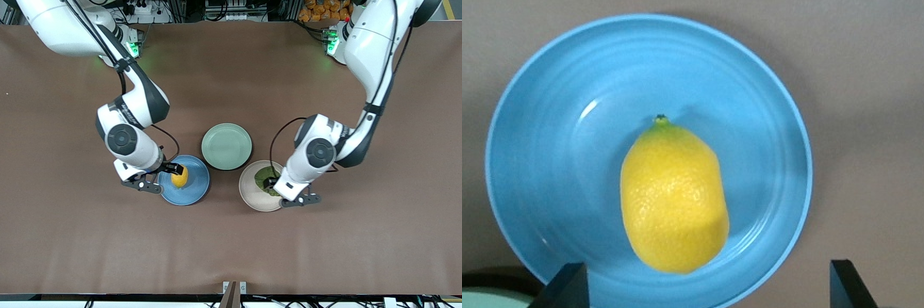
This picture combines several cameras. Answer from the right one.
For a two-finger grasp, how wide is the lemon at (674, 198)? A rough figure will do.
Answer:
Maybe 6 centimetres.
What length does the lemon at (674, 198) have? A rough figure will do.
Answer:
My estimate is 9 centimetres.
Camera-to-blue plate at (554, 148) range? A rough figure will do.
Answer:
Depth: 25 centimetres.
